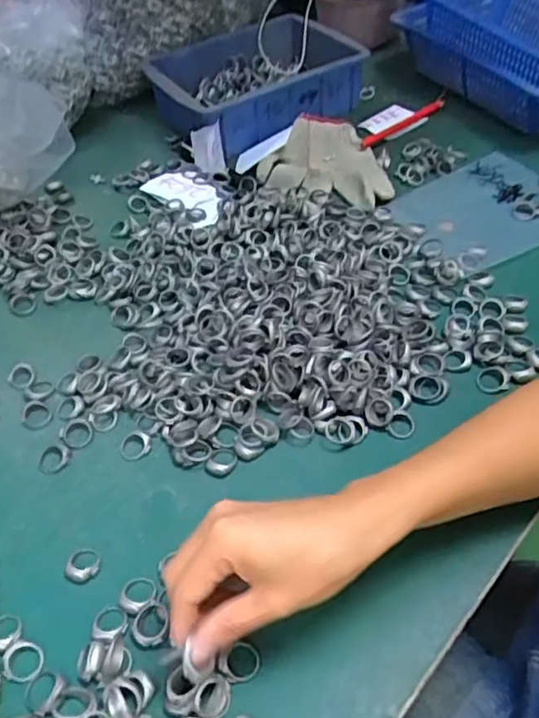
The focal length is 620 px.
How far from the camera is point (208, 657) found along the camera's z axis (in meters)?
0.317

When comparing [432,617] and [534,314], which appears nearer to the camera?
[432,617]

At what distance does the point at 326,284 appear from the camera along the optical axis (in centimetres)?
56.0

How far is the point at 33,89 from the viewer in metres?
0.611

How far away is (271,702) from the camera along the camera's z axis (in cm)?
34.8

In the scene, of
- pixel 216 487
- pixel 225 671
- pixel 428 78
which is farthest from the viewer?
pixel 428 78

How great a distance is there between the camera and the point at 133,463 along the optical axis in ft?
1.529

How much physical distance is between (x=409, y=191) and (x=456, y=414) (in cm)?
31.0

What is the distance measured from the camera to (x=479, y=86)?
80.5 centimetres

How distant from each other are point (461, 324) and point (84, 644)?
14.84 inches

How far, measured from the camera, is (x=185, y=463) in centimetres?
45.7

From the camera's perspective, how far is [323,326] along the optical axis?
52.8 centimetres

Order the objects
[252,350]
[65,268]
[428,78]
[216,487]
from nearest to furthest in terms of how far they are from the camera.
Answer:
[216,487] < [252,350] < [65,268] < [428,78]

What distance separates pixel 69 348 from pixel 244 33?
1.973 feet

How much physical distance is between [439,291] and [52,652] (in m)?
0.421

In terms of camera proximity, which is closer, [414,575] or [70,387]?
[414,575]

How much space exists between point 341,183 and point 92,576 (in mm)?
481

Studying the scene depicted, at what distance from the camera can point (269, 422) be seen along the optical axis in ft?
1.551

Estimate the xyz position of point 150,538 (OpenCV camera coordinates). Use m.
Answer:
(-0.082, 0.124, 0.426)

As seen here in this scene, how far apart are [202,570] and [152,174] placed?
22.19 inches

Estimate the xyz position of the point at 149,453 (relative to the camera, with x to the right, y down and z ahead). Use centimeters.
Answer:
(-9.1, 7.1, 46.8)

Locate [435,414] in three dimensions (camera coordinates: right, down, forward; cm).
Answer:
(12.9, 4.3, 47.8)

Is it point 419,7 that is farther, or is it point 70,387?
point 419,7
